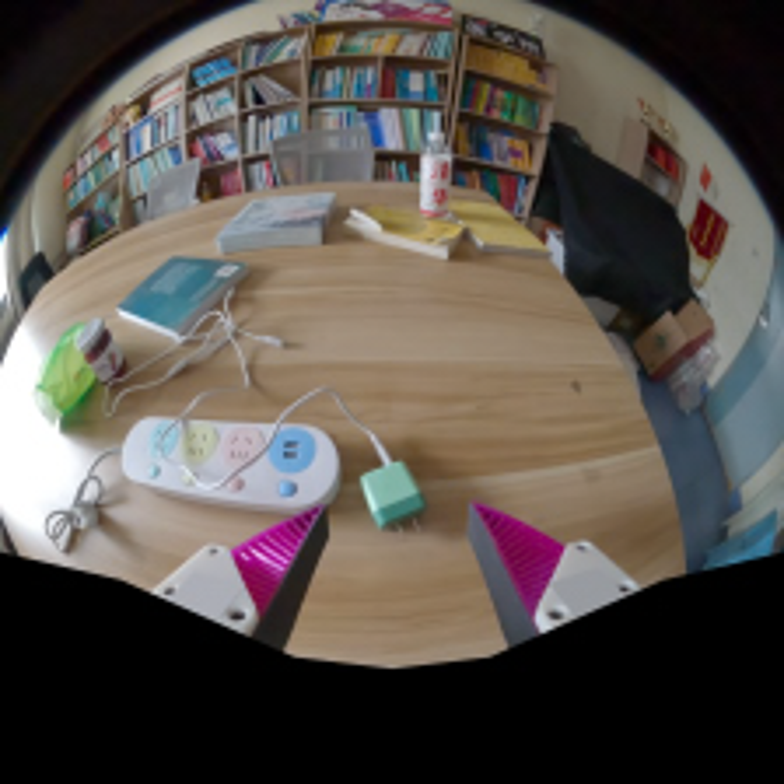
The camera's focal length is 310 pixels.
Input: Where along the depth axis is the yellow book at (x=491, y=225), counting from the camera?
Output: approximately 23.0 in
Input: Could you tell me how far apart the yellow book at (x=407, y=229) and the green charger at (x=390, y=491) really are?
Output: approximately 18.9 in
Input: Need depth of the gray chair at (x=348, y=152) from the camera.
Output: approximately 42.2 in
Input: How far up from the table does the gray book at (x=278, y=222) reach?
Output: approximately 1.8 in
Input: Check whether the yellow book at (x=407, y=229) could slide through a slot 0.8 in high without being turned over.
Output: no
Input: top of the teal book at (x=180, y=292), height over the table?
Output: approximately 0.9 in
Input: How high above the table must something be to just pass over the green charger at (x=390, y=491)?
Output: approximately 1.2 in
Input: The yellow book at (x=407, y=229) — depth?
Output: approximately 20.3 in
